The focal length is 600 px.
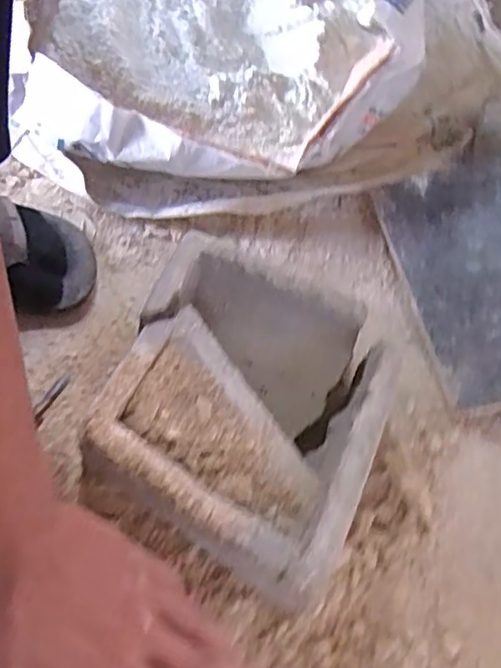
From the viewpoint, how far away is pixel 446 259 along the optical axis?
0.621 m

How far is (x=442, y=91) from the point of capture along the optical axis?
803 mm

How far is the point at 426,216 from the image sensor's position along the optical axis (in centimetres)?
62.5

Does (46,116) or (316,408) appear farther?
(46,116)

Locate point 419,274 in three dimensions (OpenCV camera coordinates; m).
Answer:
(0.170, -0.066, 0.627)

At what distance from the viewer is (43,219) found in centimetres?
60.2

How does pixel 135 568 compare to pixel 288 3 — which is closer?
pixel 135 568

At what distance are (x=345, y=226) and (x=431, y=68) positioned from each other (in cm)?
30.9

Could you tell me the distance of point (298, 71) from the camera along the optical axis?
74.5 centimetres

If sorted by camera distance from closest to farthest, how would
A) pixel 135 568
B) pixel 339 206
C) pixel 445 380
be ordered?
pixel 135 568
pixel 445 380
pixel 339 206

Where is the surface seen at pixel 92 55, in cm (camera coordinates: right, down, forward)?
(-19.0, -33.4, 65.7)

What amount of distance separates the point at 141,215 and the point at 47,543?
1.232 ft

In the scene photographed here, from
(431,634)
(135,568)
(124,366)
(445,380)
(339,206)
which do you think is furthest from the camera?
(339,206)

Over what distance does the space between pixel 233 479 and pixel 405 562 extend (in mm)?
160

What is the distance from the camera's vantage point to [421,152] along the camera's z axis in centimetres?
75.1

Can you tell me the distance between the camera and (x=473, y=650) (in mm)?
521

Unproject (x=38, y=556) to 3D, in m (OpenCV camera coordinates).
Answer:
(-0.109, 0.106, 0.337)

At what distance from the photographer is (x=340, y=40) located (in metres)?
0.799

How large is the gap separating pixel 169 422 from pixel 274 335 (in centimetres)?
12.3

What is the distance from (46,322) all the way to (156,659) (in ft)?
1.028

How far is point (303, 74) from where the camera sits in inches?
29.03

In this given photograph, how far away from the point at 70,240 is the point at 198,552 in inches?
12.11

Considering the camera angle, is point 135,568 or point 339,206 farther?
point 339,206
